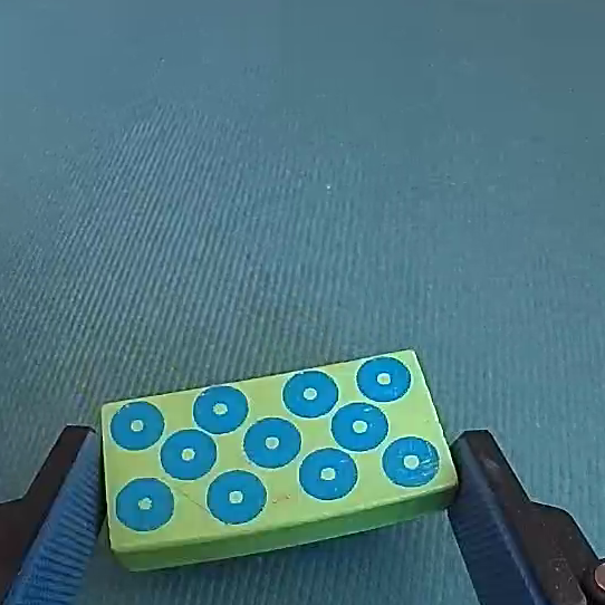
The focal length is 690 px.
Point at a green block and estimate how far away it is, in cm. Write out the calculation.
Location: (269, 462)
Opposite edges: (106, 492), (441, 431)
Span in the image = √((441 - 106)² + (492 - 431)²) = 341 px
Actual span ≈ 5.9 cm
Distance from the camera = focal length · actual span / span in the image = 690 · 5.9 / 341 = 11.9 cm
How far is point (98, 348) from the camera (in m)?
0.178
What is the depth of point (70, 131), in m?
0.243
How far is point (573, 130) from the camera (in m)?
0.212
